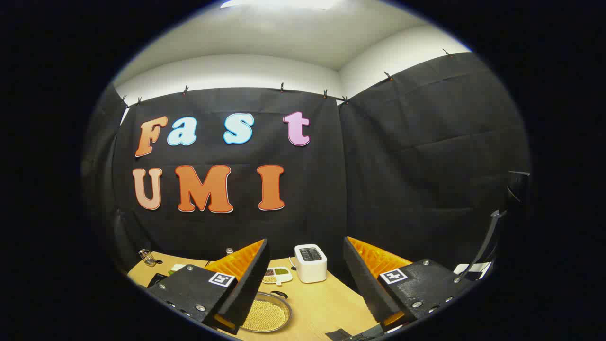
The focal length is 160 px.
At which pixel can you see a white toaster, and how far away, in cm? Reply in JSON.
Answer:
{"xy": [310, 263], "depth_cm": 50.6}

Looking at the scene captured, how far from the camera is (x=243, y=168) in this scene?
33.75 inches

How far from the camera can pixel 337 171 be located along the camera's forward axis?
107.4 centimetres

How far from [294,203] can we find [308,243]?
0.345 m

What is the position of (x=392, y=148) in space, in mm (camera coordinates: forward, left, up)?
(794, -536, 179)

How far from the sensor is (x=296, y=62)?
4.567 ft

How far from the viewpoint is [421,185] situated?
60.6 cm

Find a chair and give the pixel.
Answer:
(488, 237)

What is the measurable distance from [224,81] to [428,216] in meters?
2.047

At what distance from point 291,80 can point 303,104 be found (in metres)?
0.601

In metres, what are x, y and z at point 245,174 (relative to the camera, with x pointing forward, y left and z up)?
(0.858, 0.349, -0.006)

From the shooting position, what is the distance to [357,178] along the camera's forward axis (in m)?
1.050

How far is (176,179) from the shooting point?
679mm

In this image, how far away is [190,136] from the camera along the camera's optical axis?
2.522ft

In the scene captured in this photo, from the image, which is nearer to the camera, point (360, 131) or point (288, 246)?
point (288, 246)

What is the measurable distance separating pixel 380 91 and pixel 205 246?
1693 millimetres

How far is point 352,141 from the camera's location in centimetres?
113.4

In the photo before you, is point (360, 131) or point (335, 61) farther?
point (335, 61)

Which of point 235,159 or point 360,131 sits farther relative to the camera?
point 360,131
